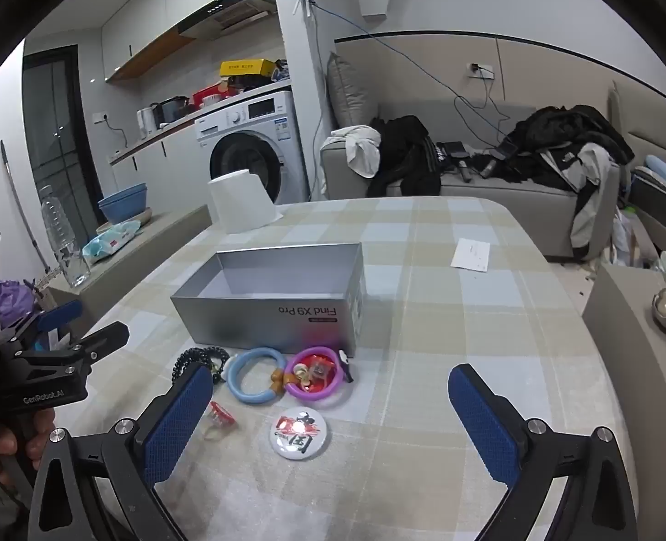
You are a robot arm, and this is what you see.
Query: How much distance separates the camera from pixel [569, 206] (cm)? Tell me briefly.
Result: Roughly 83.7cm.
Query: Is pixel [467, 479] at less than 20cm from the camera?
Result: Yes.
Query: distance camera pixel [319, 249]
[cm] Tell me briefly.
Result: Somewhere near 29.8cm.
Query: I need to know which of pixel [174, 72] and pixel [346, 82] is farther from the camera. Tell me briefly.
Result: Pixel [174, 72] is more distant.
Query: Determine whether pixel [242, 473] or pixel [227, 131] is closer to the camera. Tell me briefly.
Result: Pixel [242, 473], by the look of it.
